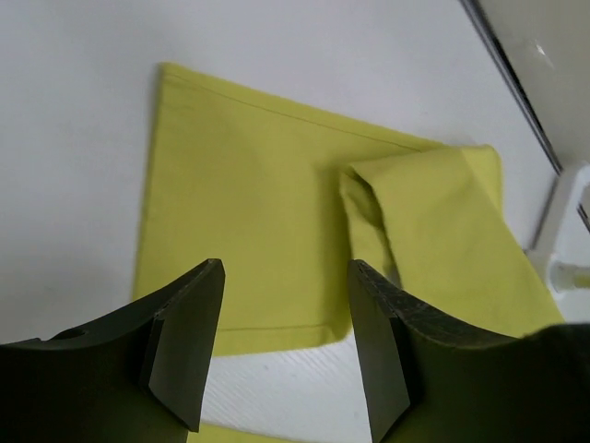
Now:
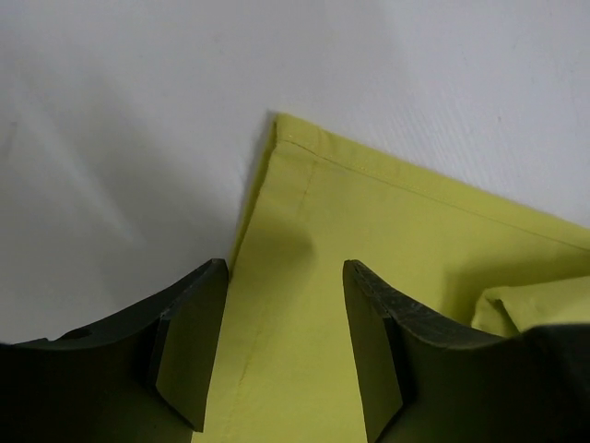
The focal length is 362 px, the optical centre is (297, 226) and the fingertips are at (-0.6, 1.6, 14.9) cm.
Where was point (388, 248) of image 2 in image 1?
[265, 151]
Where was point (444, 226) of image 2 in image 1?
[302, 135]
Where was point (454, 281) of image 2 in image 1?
[322, 173]
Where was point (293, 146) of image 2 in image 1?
[176, 78]
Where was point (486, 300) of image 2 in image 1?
[345, 174]
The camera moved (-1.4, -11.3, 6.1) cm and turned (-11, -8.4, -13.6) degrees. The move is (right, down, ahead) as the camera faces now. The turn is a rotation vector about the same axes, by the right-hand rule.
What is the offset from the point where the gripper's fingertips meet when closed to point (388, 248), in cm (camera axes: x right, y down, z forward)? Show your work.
Match in image 1: (265, 151)
Lens distortion: small
Without the rotation = (265, 151) rotated by (11, 8.4, 13.6) degrees = (346, 75)
Shift in y = 75 − 248 = -173 px
Pixels from centre = 75 − 226 = -151 px
Depth = (focal length × move down − pixels from centre × move ahead) ÷ shift = (362 × (-11.3) − (-151) × 6.1) ÷ (-173) = (-4090.6 − (-921.1)) ÷ (-173) = -3169.5 ÷ (-173) = 18.3 cm
Right of the camera = (x − centre x) × depth ÷ focal length = (388 − 297) × 18.3 ÷ 362 = 4.6 cm
Down from the camera = (y − centre y) × depth ÷ focal length = (248 − 226) × 18.3 ÷ 362 = 1.1 cm
From the fingertips = (right, down, depth) − fingertips = (4.6, 1.1, 18.3) − (-0.6, 1.6, 14.9) = (5.2, -0.5, 3.4) cm
Is that point where the fingertips would close? no
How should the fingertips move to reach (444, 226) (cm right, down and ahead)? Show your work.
Match in image 1: (302, 135)
Lens distortion: small
Without the rotation = (302, 135) rotated by (11, 8.4, 13.6) degrees = (390, 65)
Shift in y = 65 − 226 = -161 px
Pixels from centre = 65 − 226 = -161 px
Depth = (focal length × move down − pixels from centre × move ahead) ÷ shift = (362 × (-11.3) − (-161) × 6.1) ÷ (-161) = (-4090.6 − (-982.1)) ÷ (-161) = -3108.5 ÷ (-161) = 19.3 cm
Right of the camera = (x − centre x) × depth ÷ focal length = (444 − 297) × 19.3 ÷ 362 = 7.8 cm
Down from the camera = (y − centre y) × depth ÷ focal length = (226 − 226) × 19.3 ÷ 362 = 0.0 cm
From the fingertips = (right, down, depth) − fingertips = (7.8, 0.0, 19.3) − (-0.6, 1.6, 14.9) = (8.4, -1.6, 4.4) cm
Is that point where the fingertips would close? no
